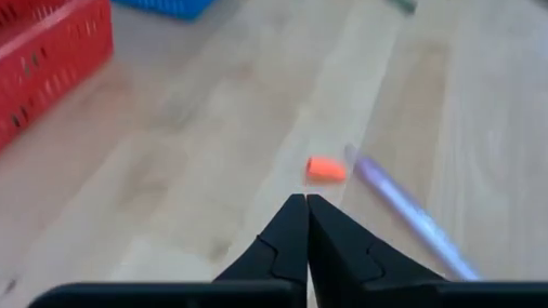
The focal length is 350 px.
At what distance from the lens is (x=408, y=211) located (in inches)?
7.90

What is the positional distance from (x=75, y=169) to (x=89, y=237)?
4.8 cm

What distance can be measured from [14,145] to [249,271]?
8.66 inches

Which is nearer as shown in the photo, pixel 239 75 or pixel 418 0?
pixel 239 75

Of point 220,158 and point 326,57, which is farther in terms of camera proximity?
point 326,57

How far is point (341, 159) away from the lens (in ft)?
0.727

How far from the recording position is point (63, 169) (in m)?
0.206

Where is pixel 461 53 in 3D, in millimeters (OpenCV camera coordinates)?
(160, -86, 296)

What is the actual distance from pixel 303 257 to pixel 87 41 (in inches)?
9.21

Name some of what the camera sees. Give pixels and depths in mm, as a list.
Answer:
- tiny orange-pink eraser stub (326, 170): 210 mm
- light purple pen (408, 218): 198 mm

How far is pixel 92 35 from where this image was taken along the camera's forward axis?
237 millimetres

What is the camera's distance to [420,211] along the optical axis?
20.2 centimetres

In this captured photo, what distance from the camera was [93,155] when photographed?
0.700 ft

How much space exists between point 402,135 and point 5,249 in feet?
0.781

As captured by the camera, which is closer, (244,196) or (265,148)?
(244,196)

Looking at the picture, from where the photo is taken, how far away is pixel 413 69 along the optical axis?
28.0 cm

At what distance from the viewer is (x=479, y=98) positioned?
0.864ft

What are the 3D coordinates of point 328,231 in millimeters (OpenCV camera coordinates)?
(12, 18, 79)
